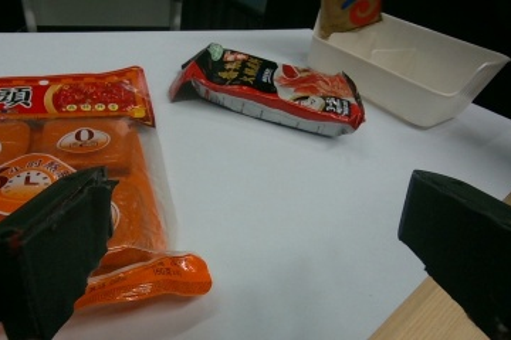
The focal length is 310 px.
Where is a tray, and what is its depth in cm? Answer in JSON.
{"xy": [416, 70], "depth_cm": 48.3}
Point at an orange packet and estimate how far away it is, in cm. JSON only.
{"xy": [33, 155], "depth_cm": 19.9}
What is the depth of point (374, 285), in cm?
19.6
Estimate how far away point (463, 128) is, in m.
0.429
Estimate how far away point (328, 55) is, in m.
0.455
